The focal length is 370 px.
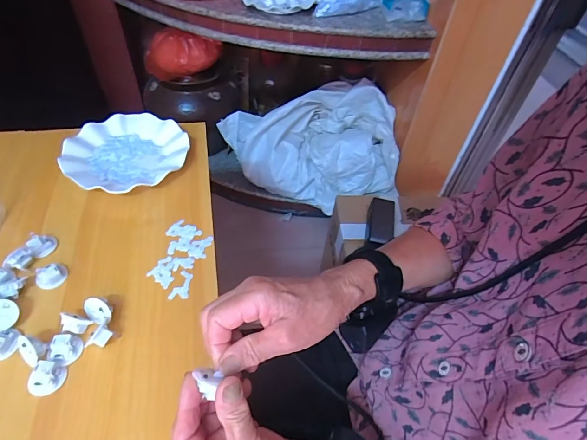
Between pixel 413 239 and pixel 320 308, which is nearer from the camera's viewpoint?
pixel 320 308

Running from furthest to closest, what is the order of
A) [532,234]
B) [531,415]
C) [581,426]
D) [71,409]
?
1. [71,409]
2. [532,234]
3. [531,415]
4. [581,426]

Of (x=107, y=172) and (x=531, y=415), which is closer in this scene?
(x=531, y=415)

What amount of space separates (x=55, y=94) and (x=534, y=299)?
4.461 feet

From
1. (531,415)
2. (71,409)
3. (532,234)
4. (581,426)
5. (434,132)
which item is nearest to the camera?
(581,426)

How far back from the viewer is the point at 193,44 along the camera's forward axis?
1032mm

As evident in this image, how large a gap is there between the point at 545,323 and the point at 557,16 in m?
0.862

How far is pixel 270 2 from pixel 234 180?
54.2 cm

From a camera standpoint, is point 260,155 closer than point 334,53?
No

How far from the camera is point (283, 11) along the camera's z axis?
0.809 m

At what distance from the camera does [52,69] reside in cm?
110.0

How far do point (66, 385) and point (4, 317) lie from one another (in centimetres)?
10.3

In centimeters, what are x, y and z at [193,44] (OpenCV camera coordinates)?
(-28.1, -49.4, 103.2)

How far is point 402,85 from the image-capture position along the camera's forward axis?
1.017m

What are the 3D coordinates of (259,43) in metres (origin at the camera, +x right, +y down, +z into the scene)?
(-0.078, -0.402, 0.834)

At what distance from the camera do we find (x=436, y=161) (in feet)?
3.507

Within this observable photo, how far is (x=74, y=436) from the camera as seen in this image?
33.4 cm

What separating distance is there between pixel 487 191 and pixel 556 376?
194 mm

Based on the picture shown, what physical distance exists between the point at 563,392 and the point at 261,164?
0.924 m

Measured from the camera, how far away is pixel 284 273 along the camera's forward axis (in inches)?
43.66

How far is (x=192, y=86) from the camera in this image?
1.070 m

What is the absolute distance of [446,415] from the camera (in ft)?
1.023

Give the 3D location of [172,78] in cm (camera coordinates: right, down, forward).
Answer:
(-35.1, -41.2, 106.5)
